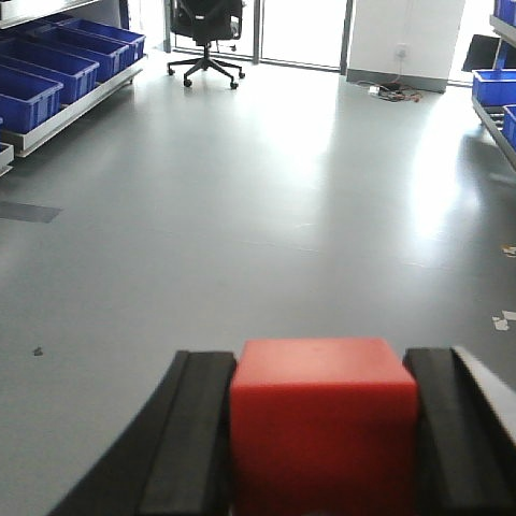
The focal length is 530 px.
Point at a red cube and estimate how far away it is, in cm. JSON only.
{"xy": [324, 414], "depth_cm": 9.0}
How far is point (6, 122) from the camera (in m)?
2.274
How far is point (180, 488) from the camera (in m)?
0.073
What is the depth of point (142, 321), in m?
1.676
